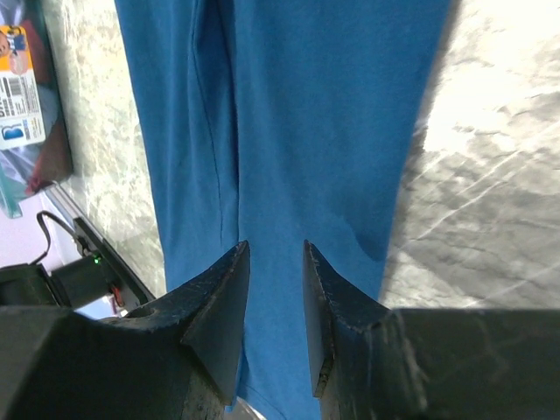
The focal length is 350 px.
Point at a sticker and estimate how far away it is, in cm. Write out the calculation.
Pixel: (22, 129)
Edges: (22, 27), (22, 145)
Size in the image = 145 - 27 = 118 px
True size: about 12.4 cm
Depth = focal length * true size / size in the image = 350 * 12.4 / 118 = 36.8 cm
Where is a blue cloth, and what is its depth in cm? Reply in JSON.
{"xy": [278, 105], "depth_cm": 16.7}
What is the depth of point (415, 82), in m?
0.122
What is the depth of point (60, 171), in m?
0.447
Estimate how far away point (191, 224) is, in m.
0.271
